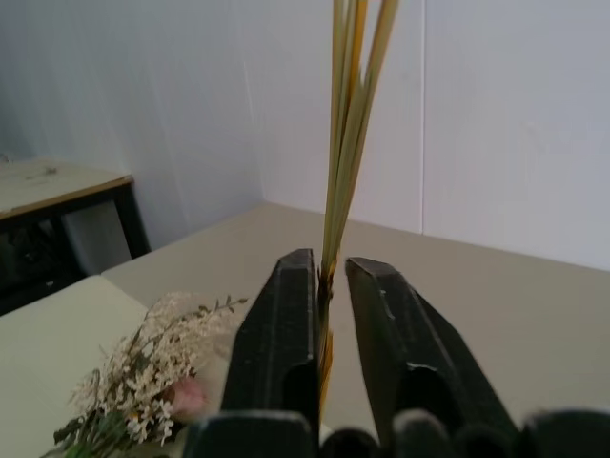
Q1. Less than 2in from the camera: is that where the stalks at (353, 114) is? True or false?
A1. False.

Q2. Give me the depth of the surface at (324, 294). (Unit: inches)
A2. From the viewpoint of this photo, the surface at (324, 294) is 3.9in away.

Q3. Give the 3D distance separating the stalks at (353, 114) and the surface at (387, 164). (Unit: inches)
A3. The direct distance between the stalks at (353, 114) and the surface at (387, 164) works out to 23.0in.

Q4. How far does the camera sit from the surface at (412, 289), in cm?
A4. From the lens, the surface at (412, 289) is about 7.7cm away.

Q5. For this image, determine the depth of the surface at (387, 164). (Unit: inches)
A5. From the lens, the surface at (387, 164) is about 25.3in away.

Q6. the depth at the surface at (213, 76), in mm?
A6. The surface at (213, 76) has a depth from the camera of 846mm.

